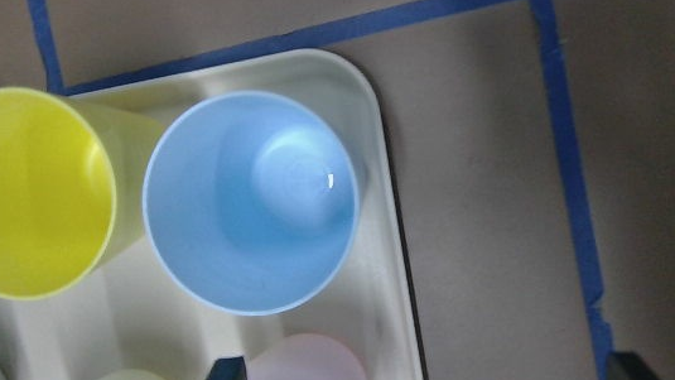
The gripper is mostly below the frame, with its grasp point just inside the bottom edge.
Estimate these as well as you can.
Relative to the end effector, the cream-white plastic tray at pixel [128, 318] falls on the left.
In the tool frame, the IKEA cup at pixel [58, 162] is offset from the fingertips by 0.160 metres left, 0.043 metres up and 0.114 metres forward.
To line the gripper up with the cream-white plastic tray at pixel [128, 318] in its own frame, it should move 0.140 metres left and 0.040 metres down.
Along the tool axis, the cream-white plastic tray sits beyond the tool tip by 0.132 metres.
